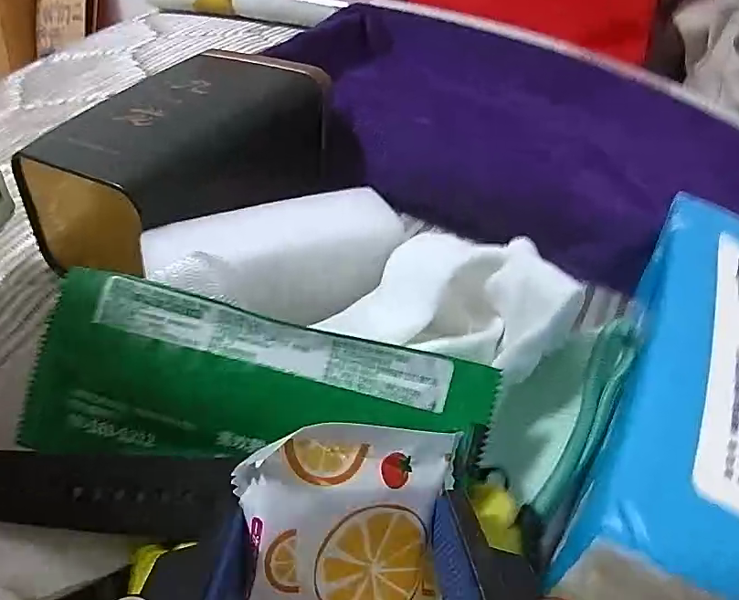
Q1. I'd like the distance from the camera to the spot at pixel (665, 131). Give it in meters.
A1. 0.34 meters

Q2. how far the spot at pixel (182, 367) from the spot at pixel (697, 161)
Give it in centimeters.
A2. 35 centimeters

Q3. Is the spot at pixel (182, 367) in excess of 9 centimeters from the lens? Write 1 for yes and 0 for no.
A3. 1

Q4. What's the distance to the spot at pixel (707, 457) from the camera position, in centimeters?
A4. 11 centimeters

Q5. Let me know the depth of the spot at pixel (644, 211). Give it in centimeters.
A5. 28 centimeters

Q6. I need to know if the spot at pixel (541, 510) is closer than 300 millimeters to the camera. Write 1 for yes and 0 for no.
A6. 1

